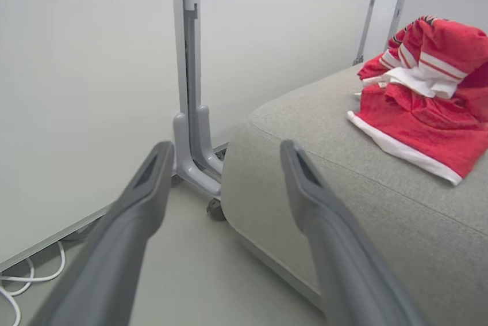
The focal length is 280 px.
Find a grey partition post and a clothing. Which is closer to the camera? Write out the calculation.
Grey partition post: pixel (192, 71), depth ≈ 71.8 cm
Clothing: pixel (425, 103), depth ≈ 35.8 cm
Compare the depths: 35.8 < 71.8
Closer to the camera: clothing
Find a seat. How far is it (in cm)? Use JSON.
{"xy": [442, 241], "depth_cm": 30.2}
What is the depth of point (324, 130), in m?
0.44
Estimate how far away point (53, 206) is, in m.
0.56
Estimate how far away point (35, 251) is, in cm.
56.8
